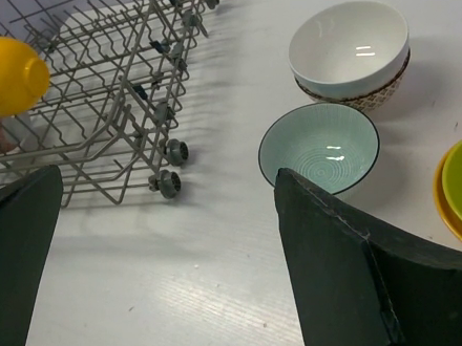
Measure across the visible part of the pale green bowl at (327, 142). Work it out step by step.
Real span ~ 10.8 cm
Edge pixels: (263, 138), (377, 154)
Span in pixels = sqrt((377 - 263)**2 + (154 - 138)**2) = 115 px
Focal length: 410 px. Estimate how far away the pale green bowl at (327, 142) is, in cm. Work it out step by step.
Depth = focal length * real span / span in pixels = 410 * 10.8 / 115 = 38.5 cm
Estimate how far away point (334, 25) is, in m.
0.451
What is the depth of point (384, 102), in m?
0.420
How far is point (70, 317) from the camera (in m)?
0.460
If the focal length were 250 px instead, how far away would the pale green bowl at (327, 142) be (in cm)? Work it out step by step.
Depth = focal length * real span / span in pixels = 250 * 10.8 / 115 = 23.5 cm
